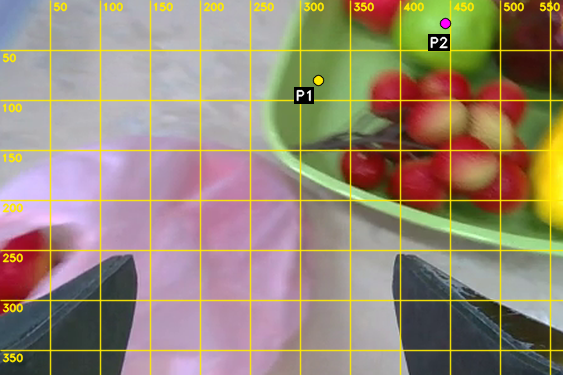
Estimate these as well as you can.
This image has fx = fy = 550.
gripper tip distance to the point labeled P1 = 13.6 inches
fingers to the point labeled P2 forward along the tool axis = 10.9 inches
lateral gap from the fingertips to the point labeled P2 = right 5.2 inches
